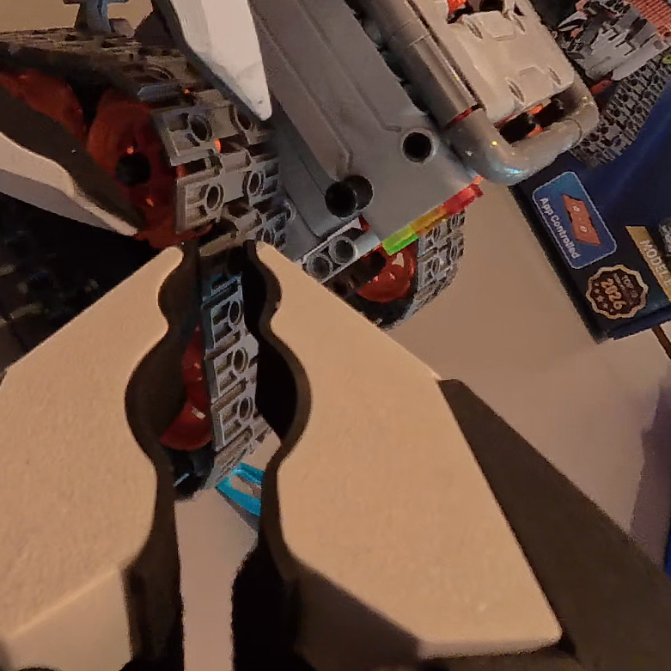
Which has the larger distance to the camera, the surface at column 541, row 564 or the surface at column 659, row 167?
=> The surface at column 659, row 167
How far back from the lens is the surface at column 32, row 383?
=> Approximately 8.7 centimetres
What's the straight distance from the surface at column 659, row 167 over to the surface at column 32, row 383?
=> Approximately 38.7 centimetres
